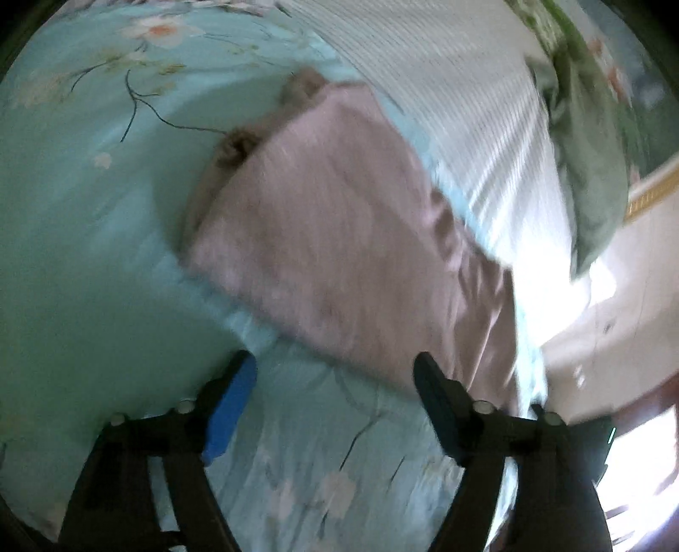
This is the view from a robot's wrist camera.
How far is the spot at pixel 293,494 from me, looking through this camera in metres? 0.102 m
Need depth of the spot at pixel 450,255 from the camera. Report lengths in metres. 0.307 m
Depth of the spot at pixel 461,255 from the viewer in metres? 0.345 m
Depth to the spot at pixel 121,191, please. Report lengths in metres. 0.087 m
